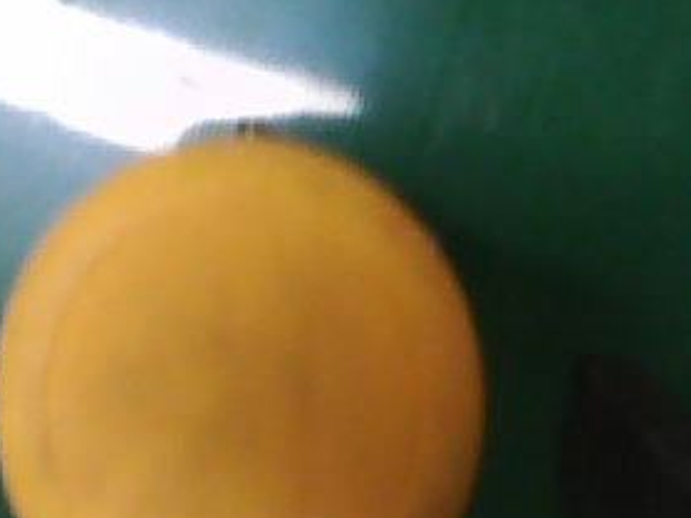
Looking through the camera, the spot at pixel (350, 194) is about 12.4 centimeters away.
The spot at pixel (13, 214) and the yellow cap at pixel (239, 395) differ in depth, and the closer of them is the yellow cap at pixel (239, 395).
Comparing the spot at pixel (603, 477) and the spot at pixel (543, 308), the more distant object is the spot at pixel (543, 308).
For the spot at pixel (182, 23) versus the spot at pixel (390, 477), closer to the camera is the spot at pixel (390, 477).
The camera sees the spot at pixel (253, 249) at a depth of 11.7 centimeters.
